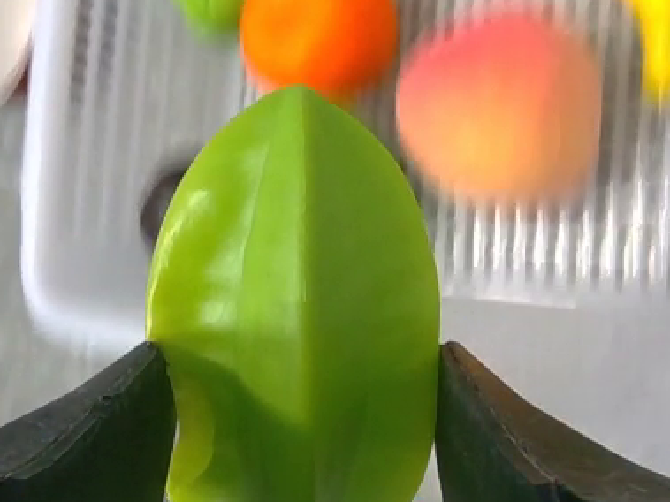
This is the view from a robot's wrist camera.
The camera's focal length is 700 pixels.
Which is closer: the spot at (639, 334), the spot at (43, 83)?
the spot at (639, 334)
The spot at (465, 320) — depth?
~317 millimeters
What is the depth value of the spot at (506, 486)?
~83 millimeters
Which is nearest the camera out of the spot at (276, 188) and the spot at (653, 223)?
the spot at (276, 188)
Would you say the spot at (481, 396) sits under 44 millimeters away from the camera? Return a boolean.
false
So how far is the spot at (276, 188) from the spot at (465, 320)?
~213 millimeters
